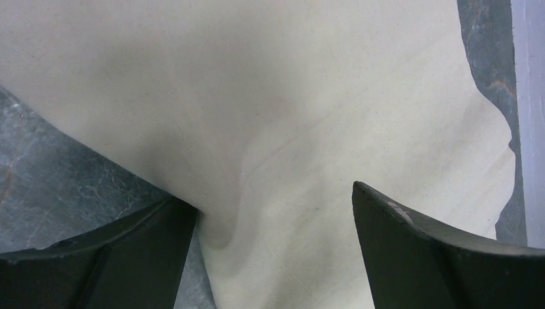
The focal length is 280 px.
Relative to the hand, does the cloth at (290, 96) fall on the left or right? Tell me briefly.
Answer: Right for the cloth.
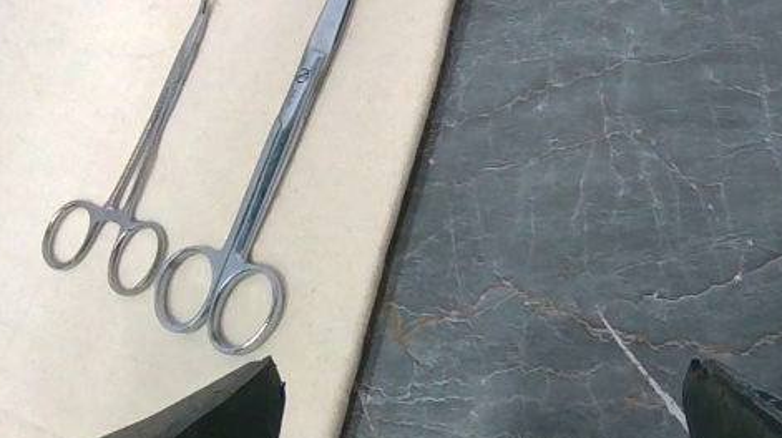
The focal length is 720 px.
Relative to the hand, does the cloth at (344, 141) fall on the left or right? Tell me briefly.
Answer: Left for the cloth at (344, 141).
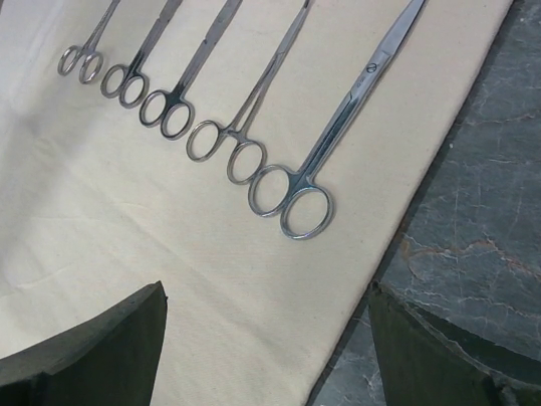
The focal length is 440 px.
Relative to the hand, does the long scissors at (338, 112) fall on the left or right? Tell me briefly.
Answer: Right for the long scissors at (338, 112).
